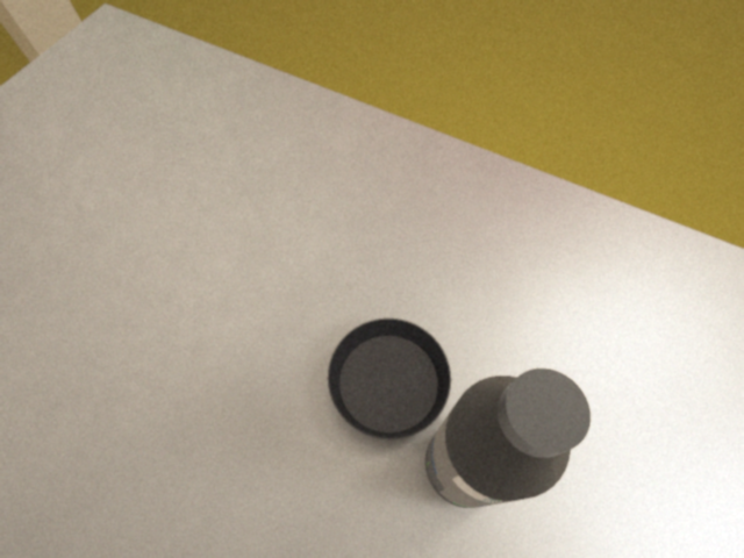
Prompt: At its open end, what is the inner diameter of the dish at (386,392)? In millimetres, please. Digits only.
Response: 84

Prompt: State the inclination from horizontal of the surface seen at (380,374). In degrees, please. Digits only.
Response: 0

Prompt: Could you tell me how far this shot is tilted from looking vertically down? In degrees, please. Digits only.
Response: 27

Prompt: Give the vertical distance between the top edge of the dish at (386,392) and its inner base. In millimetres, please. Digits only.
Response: 18

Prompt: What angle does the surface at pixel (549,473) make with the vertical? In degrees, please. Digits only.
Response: 22

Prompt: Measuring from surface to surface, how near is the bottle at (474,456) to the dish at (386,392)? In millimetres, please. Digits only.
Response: 5

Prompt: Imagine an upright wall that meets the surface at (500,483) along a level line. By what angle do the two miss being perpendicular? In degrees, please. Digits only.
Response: 68

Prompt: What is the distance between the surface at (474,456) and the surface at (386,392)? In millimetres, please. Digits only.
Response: 147

